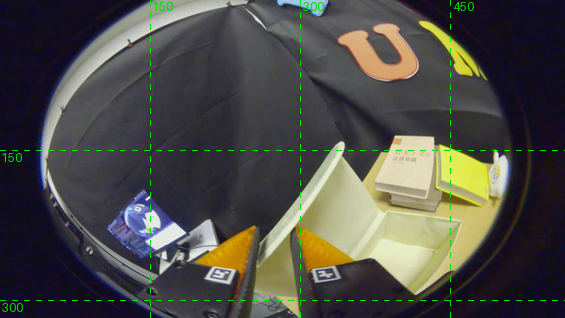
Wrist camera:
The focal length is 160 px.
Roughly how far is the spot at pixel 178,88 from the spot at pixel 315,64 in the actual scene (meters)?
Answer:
0.692 metres.
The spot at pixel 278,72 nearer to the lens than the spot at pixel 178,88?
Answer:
Nope.
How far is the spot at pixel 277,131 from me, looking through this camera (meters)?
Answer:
0.712 metres.
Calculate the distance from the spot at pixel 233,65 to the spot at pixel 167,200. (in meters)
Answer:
0.805 metres.
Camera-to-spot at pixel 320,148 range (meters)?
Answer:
0.792 metres.
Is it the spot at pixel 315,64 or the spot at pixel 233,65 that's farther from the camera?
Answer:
The spot at pixel 315,64.
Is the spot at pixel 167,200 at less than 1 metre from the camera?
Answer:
Yep.
